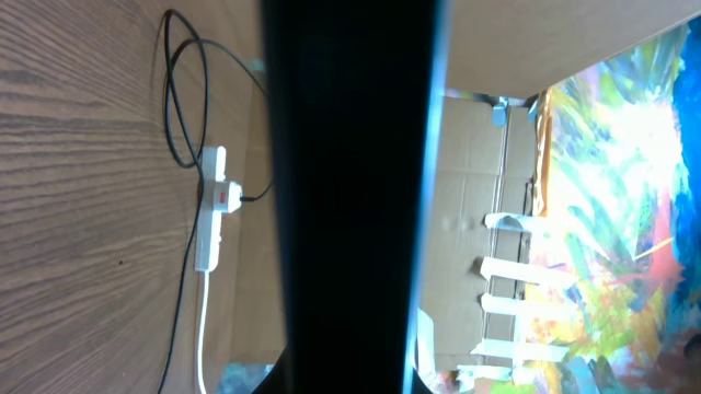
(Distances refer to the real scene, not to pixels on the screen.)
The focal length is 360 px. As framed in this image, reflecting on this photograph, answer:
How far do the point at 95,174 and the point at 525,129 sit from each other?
109.5cm

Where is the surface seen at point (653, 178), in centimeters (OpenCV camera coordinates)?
(98.1, -6.1, 114.5)

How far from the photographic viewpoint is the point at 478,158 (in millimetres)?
1061

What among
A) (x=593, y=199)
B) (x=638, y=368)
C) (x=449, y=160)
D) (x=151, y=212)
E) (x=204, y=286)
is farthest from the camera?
(x=638, y=368)

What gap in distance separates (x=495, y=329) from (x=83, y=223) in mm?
1132

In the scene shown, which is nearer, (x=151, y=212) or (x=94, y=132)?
(x=94, y=132)

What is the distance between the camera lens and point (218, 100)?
2.058ft

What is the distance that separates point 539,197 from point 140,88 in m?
1.091

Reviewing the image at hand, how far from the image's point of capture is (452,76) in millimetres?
853

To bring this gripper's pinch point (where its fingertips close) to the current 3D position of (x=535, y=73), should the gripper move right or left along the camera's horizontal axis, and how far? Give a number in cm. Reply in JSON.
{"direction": "right", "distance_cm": 41.0}

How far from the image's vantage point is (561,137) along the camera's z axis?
1091mm

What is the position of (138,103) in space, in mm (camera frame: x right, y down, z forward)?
(-206, -91, 342)

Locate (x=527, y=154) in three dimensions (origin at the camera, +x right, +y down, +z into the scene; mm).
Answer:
(536, -131, 1080)

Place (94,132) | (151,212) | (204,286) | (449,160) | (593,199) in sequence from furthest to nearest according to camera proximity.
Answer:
(593,199)
(449,160)
(204,286)
(151,212)
(94,132)

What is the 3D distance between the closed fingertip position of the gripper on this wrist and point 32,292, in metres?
0.243

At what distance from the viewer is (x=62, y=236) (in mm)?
249

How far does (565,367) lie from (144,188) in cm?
133.1

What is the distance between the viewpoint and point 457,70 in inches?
32.20

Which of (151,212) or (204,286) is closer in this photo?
(151,212)

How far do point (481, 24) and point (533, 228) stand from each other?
716mm

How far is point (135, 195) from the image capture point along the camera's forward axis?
35.0cm

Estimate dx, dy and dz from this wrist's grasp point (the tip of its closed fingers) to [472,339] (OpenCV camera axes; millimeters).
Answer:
(376, 407, 1002)

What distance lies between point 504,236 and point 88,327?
105.2 cm

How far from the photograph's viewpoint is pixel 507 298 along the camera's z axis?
110.5cm

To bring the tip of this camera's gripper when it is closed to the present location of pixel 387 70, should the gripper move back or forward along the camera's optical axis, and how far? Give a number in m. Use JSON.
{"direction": "back", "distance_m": 0.045}

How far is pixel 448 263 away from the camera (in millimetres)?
1072

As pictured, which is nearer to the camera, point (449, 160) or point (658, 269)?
point (449, 160)
